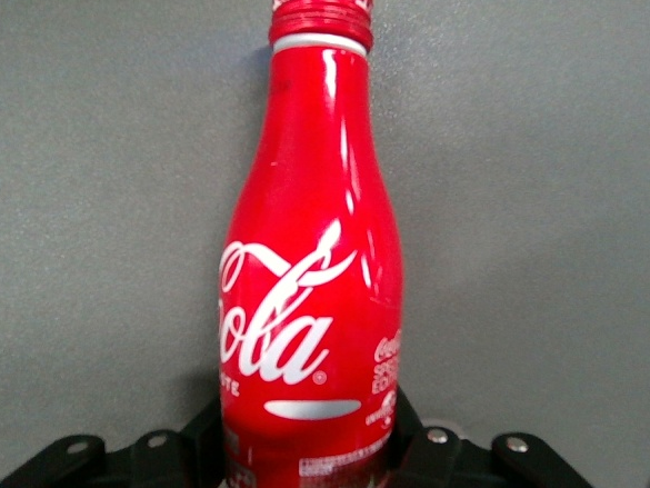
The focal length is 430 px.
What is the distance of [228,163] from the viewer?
0.486ft

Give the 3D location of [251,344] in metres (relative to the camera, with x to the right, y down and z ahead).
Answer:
(-0.018, 0.025, 0.106)

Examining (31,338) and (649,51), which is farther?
(649,51)

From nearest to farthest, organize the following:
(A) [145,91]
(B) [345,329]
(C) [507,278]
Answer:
(B) [345,329] → (A) [145,91] → (C) [507,278]

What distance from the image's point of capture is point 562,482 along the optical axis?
8.4cm

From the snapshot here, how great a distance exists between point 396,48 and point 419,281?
0.281 ft

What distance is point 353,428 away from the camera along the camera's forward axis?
0.109 m

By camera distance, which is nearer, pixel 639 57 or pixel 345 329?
pixel 345 329

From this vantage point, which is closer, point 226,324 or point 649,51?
point 226,324

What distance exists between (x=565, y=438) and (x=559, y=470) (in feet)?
0.344

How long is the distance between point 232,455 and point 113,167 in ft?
0.323

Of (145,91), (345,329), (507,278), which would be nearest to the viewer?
(345,329)

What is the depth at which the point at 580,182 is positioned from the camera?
0.167 meters

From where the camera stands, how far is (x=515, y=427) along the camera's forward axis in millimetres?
170

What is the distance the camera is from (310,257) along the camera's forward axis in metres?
0.103

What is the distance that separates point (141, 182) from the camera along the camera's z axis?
14.5cm

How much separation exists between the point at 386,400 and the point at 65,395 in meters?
0.110

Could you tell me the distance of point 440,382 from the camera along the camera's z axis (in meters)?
0.164

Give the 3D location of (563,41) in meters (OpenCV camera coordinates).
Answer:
(0.092, -0.078, 0.162)

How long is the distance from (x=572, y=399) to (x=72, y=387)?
191 mm

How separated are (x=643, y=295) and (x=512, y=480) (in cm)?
13.0

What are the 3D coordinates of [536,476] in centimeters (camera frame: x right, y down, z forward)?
(4.4, 4.8, 8.6)

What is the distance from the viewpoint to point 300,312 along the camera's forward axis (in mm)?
102
